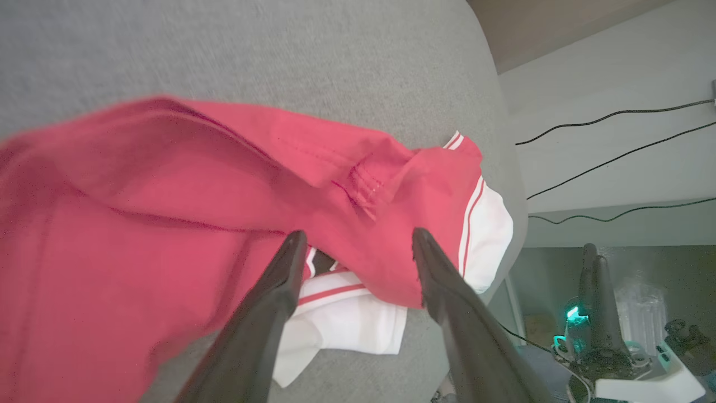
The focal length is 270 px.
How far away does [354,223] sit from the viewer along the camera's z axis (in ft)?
0.488

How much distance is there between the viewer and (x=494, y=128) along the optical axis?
43.7cm

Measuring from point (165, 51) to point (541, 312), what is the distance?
1.284 m

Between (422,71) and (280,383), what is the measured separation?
314 mm

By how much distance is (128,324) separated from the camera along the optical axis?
0.101m

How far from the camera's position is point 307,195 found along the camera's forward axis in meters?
0.132

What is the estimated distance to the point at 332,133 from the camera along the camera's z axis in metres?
0.120

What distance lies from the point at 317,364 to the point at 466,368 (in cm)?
14.6

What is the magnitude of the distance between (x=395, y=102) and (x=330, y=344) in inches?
8.44

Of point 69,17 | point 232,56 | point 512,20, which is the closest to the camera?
point 69,17

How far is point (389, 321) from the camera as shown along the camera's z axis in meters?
0.212

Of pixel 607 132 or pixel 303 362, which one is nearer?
pixel 303 362

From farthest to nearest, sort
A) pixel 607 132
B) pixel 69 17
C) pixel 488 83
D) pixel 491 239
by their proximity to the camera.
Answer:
pixel 607 132 > pixel 488 83 > pixel 491 239 > pixel 69 17

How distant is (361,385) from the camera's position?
210 millimetres

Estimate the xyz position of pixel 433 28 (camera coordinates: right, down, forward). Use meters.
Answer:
(0.095, -0.233, 0.338)

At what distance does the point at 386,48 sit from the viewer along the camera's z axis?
0.262 meters

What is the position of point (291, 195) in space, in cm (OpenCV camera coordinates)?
(-3.1, -0.9, 12.9)

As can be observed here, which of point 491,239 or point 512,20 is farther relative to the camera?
point 512,20

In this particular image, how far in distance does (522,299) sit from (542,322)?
4.29 inches

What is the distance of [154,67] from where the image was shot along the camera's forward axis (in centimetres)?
13.4

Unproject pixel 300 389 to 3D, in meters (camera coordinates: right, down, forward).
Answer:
(-0.036, 0.111, 0.171)

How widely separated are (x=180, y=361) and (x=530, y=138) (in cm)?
98.4
